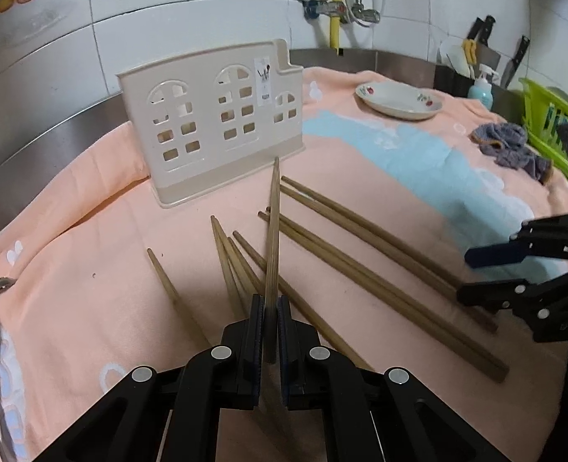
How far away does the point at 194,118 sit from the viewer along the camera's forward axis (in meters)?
0.20

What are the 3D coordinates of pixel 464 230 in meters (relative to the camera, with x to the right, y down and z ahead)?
(0.176, -0.002, 0.205)

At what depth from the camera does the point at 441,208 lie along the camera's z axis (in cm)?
22.9

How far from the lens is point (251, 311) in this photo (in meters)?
0.10

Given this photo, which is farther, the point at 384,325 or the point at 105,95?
the point at 105,95

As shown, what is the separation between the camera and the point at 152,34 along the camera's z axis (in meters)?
0.23

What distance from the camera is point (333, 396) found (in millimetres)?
60

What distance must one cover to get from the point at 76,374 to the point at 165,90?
0.750 ft

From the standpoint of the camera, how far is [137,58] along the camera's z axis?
23.2 cm

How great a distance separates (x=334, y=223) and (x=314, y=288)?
68 mm

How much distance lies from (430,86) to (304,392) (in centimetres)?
69.0

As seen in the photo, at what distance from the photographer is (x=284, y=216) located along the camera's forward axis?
220 millimetres

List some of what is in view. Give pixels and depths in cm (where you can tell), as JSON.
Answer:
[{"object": "cream house-shaped utensil holder", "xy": [214, 123], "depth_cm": 21.8}, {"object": "green rack", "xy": [547, 127]}, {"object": "grey rag", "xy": [514, 148]}, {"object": "wooden chopstick", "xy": [274, 235], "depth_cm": 19.1}]

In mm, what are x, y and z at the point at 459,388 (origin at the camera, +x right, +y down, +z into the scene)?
(110, 95, 108)

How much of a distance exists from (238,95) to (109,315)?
0.22 meters

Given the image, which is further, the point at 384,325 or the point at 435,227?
the point at 435,227

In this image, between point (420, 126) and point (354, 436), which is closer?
point (354, 436)

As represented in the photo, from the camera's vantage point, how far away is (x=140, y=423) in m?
0.04
